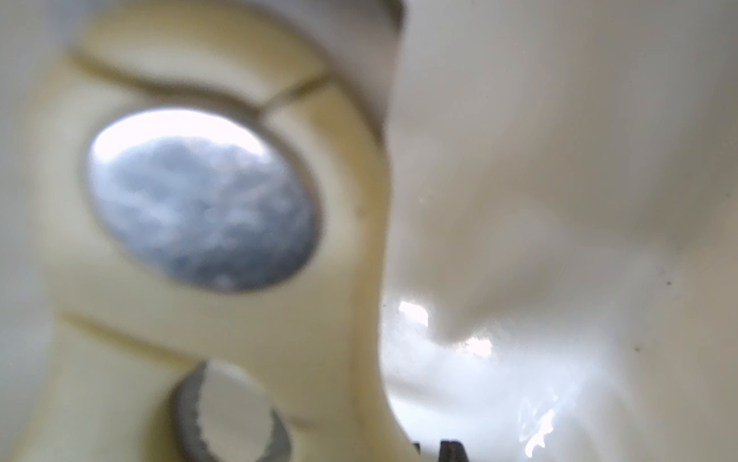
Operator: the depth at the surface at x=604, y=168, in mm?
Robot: Estimated at 92 mm.
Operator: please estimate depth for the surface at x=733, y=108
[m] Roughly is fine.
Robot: The surface at x=733, y=108 sits about 0.08 m away.
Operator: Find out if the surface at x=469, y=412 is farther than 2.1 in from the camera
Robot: Yes.
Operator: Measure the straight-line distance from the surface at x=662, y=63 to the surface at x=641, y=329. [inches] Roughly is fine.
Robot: They're about 3 in apart.
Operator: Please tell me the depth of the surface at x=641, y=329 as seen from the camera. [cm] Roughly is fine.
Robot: Its depth is about 10 cm.
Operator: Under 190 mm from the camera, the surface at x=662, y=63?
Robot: Yes.
